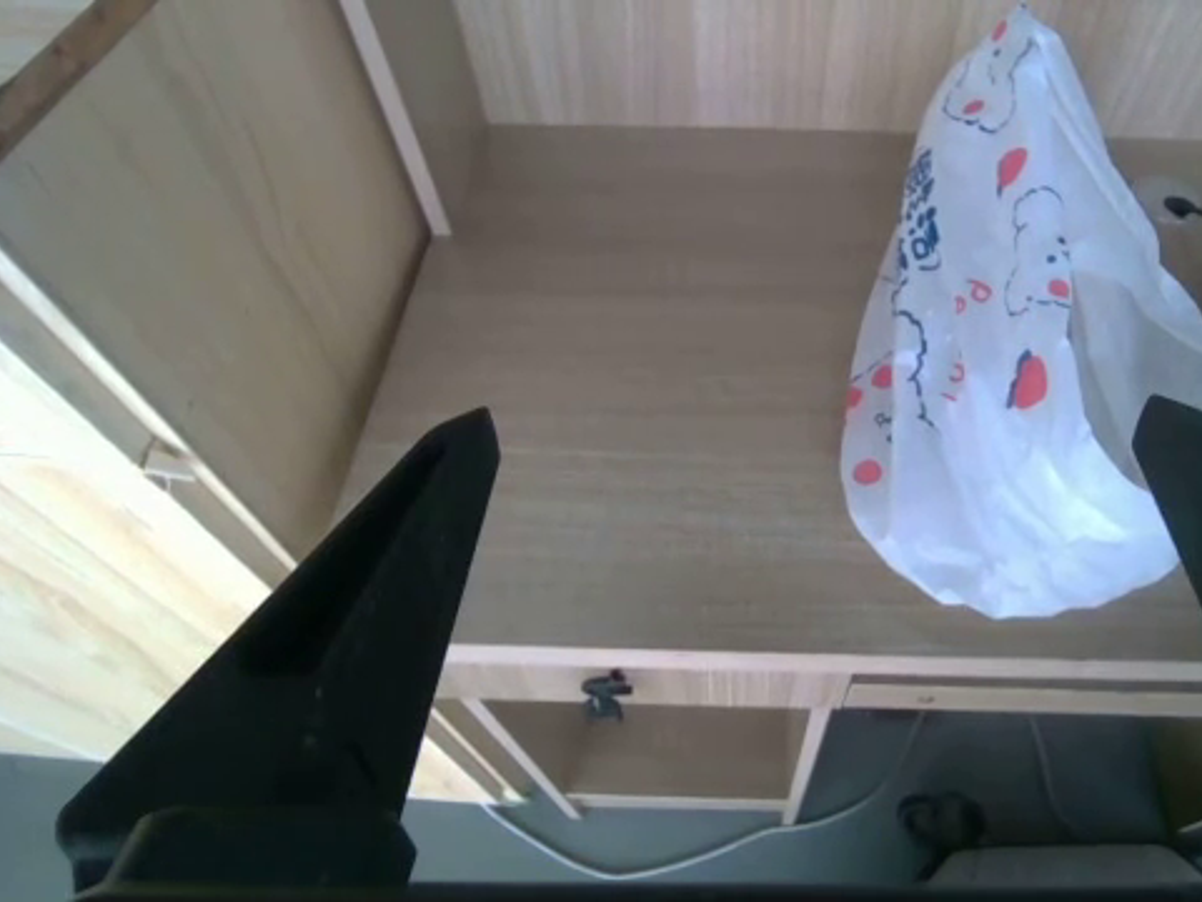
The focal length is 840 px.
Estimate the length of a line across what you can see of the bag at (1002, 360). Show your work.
Actual size ≈ 27.1 cm
Edge pixels: (905, 189), (1131, 588)
Size in the image = √((1131 - 905)² + (588 - 189)²) = 459 px
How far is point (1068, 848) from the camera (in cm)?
104.8
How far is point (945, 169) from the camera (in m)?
0.50
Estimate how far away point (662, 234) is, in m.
0.64
